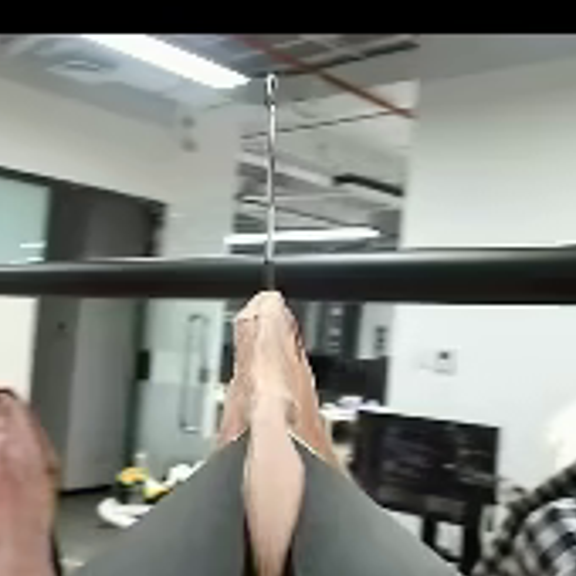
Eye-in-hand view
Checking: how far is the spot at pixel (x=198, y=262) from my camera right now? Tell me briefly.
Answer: Looks like 0.51 metres.
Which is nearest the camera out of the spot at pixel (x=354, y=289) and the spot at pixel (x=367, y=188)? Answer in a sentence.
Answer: It looks like the spot at pixel (x=354, y=289) is nearer.
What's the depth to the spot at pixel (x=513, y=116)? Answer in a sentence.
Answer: It's about 4.09 metres away.
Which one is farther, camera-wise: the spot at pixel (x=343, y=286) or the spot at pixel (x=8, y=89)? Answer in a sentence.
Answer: I'd go with the spot at pixel (x=8, y=89).
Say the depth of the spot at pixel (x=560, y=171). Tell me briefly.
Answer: Approximately 3.83 metres.
